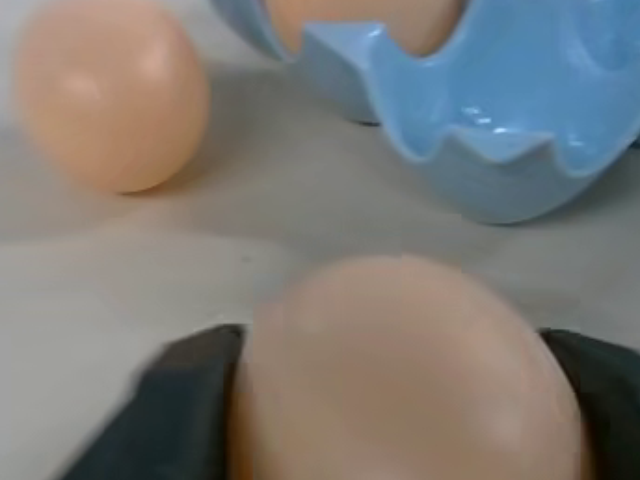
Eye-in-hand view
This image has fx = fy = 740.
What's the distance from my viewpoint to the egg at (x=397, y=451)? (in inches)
Estimated at 2.9 inches.
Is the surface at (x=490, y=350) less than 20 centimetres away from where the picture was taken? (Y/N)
Y
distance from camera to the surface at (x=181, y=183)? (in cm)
16.7 centimetres from the camera.
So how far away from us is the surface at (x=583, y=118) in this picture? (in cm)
14.2 centimetres.
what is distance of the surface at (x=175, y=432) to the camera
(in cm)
Its depth is about 7.3 centimetres.
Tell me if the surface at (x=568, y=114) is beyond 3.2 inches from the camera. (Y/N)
Y
